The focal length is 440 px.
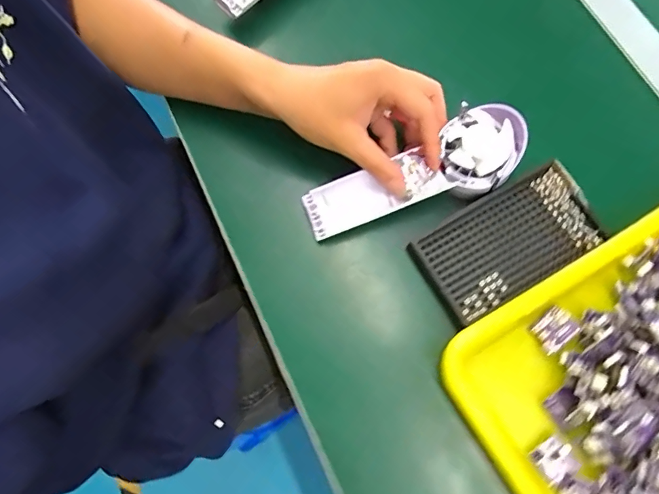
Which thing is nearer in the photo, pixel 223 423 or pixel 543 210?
pixel 543 210

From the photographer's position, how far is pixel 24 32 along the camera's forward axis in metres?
0.292

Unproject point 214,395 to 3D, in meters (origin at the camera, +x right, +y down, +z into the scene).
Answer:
(-0.106, 0.136, 0.407)

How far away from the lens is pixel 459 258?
0.351m

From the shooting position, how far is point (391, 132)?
375 millimetres

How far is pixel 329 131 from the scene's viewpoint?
32.9 cm

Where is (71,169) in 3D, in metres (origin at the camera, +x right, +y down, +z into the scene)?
(-0.178, -0.053, 0.306)

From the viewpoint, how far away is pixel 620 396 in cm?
30.3

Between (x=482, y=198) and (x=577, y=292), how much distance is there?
10.3cm

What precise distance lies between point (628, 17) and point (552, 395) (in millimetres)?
372

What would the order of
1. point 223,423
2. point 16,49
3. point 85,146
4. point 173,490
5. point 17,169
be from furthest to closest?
1. point 173,490
2. point 223,423
3. point 85,146
4. point 16,49
5. point 17,169

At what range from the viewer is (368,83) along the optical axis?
0.315 m

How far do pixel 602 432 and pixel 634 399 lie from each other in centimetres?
3.3

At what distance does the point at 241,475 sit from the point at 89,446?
0.655 m

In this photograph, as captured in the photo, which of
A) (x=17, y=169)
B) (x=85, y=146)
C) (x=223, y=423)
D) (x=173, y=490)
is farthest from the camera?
(x=173, y=490)

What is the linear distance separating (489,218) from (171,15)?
31.0cm

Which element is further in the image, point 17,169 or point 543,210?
point 543,210

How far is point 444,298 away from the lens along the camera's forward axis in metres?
0.337

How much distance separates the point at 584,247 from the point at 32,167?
0.393 metres

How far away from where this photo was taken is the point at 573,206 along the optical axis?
1.154 ft

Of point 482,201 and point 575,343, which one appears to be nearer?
point 575,343

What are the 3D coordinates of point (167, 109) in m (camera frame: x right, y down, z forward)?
(-0.151, -0.128, 0.411)

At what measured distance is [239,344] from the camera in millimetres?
429
